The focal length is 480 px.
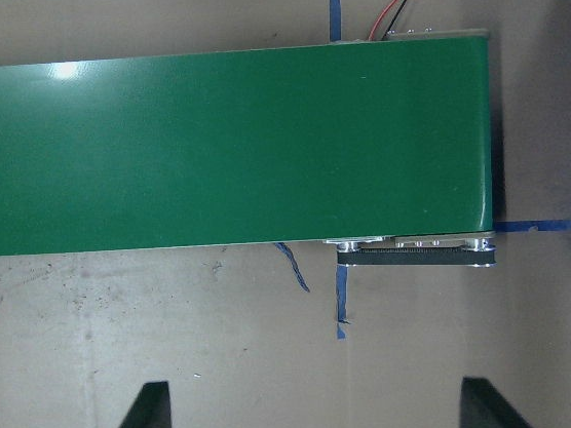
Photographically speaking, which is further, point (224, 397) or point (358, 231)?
point (224, 397)

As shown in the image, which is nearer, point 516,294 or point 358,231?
point 358,231

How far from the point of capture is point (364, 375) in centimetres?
45.9

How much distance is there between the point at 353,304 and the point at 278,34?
26.1 centimetres

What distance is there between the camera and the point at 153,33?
17.26 inches

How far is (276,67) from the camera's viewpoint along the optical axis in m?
0.368

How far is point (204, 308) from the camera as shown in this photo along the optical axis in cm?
45.6

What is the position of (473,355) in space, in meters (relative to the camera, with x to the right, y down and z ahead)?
(0.180, 0.135, 0.457)

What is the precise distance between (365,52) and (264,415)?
343 millimetres

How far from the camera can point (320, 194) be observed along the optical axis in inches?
14.74

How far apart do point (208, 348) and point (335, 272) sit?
0.142 metres

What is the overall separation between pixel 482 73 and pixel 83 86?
30.8 centimetres

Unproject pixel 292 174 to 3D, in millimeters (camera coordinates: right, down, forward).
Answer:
(5, -31, 374)

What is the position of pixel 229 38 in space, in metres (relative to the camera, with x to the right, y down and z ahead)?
(-0.051, -0.161, 0.438)

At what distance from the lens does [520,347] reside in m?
0.456

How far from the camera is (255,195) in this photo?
37.5 centimetres

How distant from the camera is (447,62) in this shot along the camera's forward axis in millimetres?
367

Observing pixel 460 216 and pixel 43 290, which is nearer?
pixel 460 216

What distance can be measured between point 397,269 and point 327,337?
93 millimetres

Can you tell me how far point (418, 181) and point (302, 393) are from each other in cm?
23.5

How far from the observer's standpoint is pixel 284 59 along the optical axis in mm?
368
